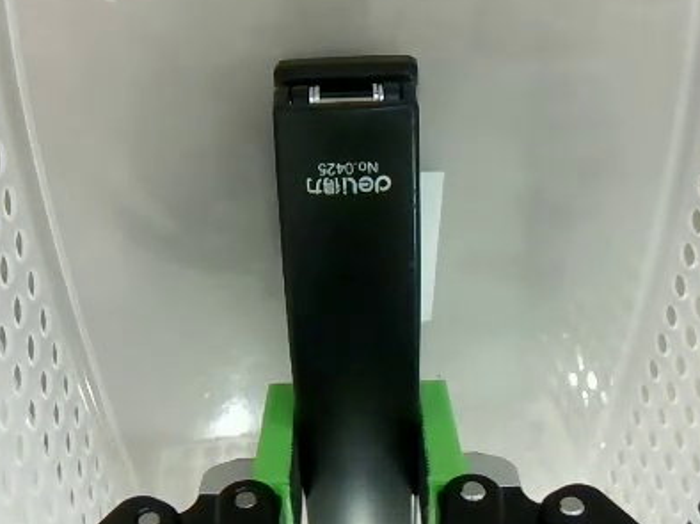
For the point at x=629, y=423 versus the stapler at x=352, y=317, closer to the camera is the stapler at x=352, y=317.
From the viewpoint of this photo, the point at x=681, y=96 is 16.7 cm away.
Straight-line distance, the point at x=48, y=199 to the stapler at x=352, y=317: 8.6 cm.
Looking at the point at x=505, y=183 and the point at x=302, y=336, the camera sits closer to the point at x=302, y=336.
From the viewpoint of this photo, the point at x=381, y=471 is 14.8 cm away.
